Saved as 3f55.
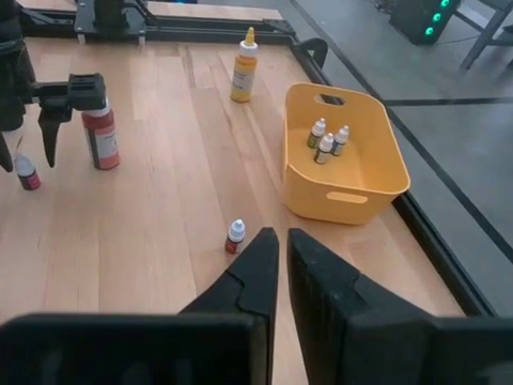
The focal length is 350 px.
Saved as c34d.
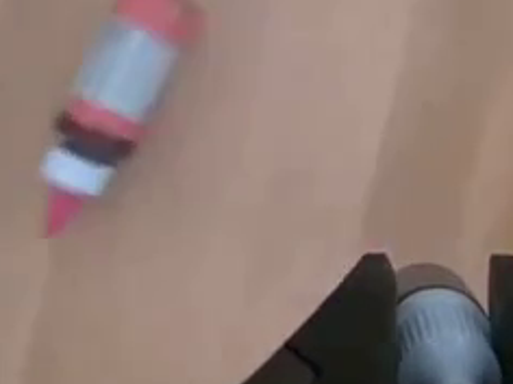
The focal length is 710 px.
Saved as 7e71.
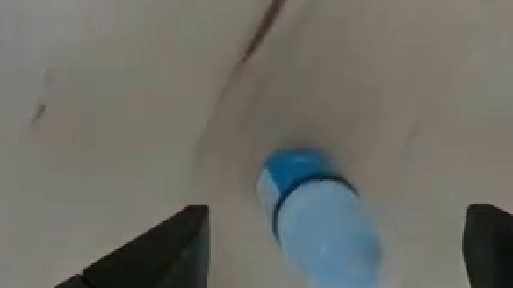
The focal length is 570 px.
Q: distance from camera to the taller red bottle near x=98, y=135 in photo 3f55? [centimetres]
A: 40
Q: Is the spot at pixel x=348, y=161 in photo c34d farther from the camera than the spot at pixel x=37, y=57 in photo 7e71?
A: yes
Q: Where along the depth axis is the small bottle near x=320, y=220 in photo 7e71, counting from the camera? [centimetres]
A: 11
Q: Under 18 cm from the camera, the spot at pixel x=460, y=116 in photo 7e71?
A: yes
